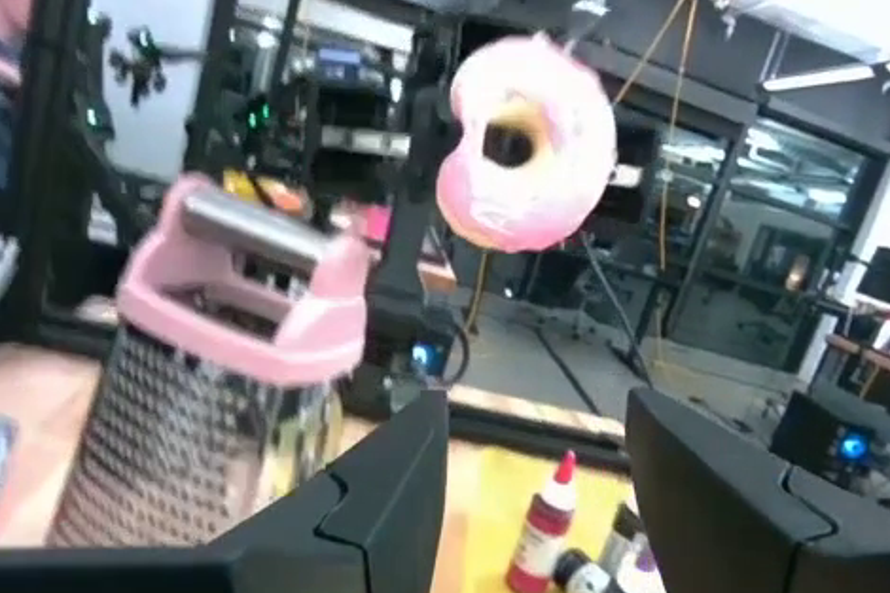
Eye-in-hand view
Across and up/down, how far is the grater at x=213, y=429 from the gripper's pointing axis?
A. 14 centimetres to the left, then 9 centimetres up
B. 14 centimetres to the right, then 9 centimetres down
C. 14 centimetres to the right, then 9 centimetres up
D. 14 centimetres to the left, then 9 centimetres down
D

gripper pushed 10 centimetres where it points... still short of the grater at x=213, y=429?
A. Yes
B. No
A

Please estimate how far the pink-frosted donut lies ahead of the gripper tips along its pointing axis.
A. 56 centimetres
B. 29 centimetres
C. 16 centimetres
C

